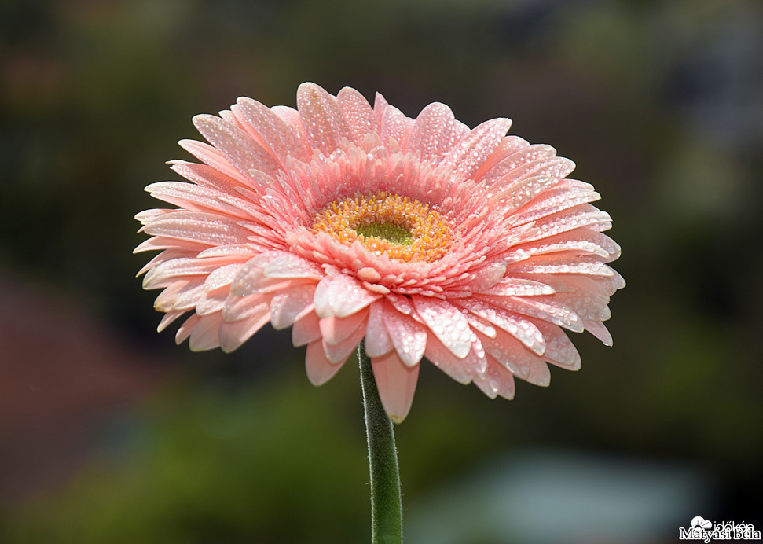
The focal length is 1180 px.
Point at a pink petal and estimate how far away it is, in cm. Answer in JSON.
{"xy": [198, 228], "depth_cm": 22.9}
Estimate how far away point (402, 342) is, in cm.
21.3
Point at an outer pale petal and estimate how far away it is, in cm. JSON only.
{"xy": [236, 145], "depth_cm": 24.5}
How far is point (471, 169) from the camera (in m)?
0.26
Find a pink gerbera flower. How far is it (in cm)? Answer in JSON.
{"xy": [383, 244], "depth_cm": 25.3}
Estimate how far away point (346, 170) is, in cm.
25.9
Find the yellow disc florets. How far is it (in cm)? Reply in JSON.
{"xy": [387, 226], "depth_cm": 26.3}
